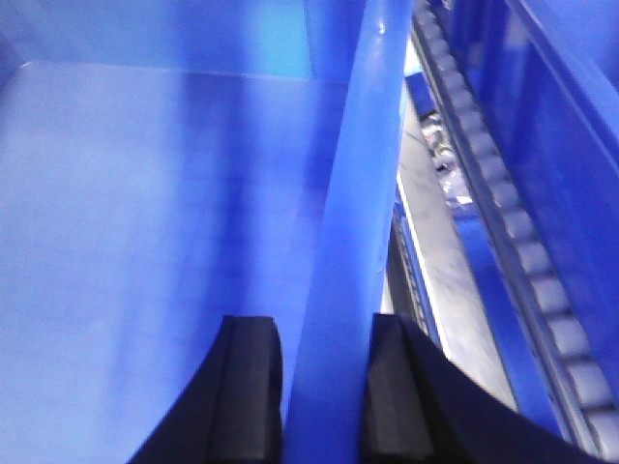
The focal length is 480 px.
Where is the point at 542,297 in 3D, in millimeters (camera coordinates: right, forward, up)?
(180, 373, -63)

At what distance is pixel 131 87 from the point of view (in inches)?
14.37

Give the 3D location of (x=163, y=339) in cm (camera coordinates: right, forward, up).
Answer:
(-8.4, 27.6, -7.1)

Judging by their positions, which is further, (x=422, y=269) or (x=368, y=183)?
(x=422, y=269)

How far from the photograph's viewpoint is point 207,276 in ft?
0.962

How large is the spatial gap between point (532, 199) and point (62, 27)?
0.392 meters

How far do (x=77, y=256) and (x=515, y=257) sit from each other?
32.9 centimetres

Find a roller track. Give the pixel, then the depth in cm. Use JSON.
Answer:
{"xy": [542, 280], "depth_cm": 37.8}

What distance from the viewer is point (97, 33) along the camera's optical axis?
0.347 m

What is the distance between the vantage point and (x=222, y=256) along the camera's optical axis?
29.9cm

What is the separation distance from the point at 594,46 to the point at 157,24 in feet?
1.445

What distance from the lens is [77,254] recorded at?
30.4cm

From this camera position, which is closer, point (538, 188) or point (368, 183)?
point (368, 183)

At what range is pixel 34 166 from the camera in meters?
0.341

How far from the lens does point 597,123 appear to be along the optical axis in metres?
0.255

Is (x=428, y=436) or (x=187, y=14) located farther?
(x=187, y=14)

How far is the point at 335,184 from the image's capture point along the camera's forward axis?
0.139 m

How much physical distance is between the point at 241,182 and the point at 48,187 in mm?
134
